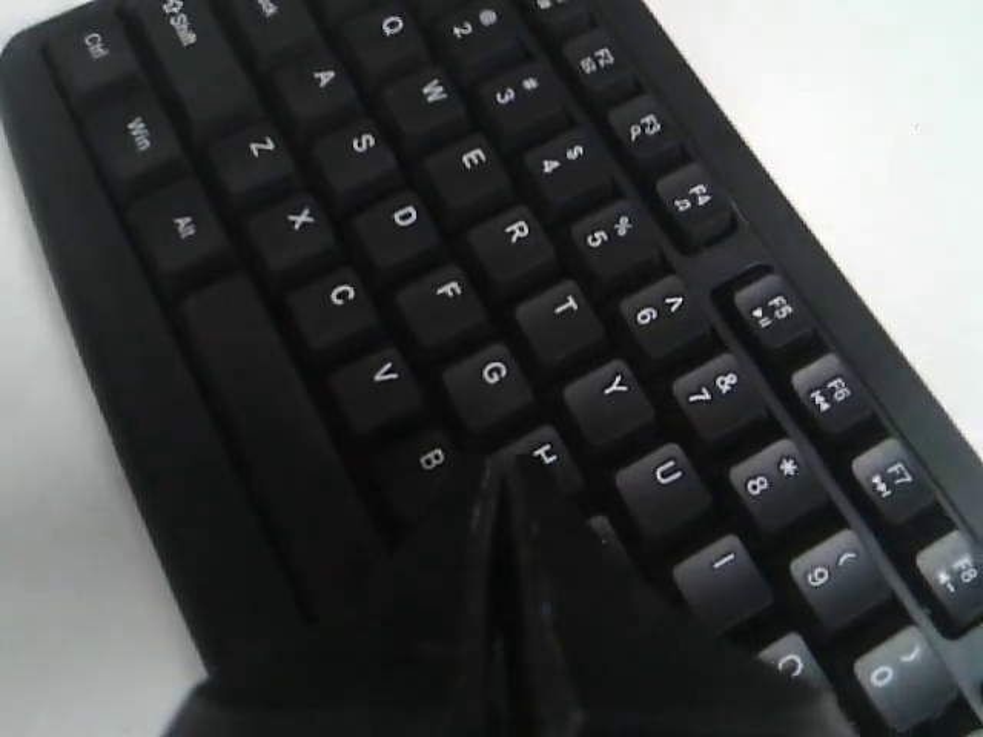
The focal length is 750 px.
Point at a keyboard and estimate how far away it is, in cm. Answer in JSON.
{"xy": [366, 241], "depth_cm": 15.2}
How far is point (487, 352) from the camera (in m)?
0.146
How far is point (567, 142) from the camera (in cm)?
15.9
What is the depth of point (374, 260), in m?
0.151
